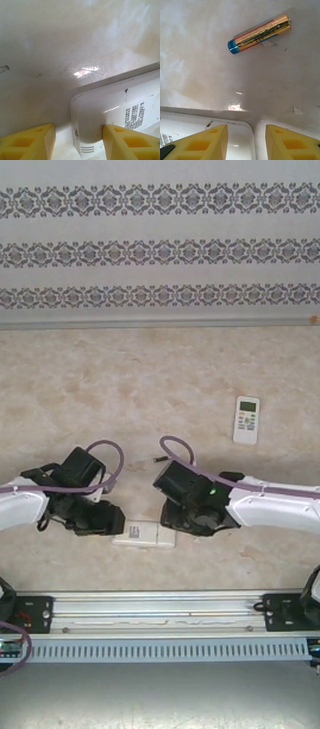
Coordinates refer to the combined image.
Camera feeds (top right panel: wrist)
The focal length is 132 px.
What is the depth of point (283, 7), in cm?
8.1
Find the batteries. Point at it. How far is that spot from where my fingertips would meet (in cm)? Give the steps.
Where the fingertips would meet: at (246, 130), depth ≈ 9.3 cm
Batteries: at (260, 33), depth ≈ 8.2 cm
Forward = object depth - fingertip depth = 8.2 - 9.3 = -1.1 cm
Right of the fingertips ≈ 0.8 cm
Down from the fingertips ≈ -6.5 cm
Total distance = sqrt(forward^2 + right^2 + down^2) = sqrt((-1.1)^2 + 0.8^2 + (-6.5)^2) = 6.6 cm
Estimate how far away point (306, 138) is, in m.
0.070
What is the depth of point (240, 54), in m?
0.098
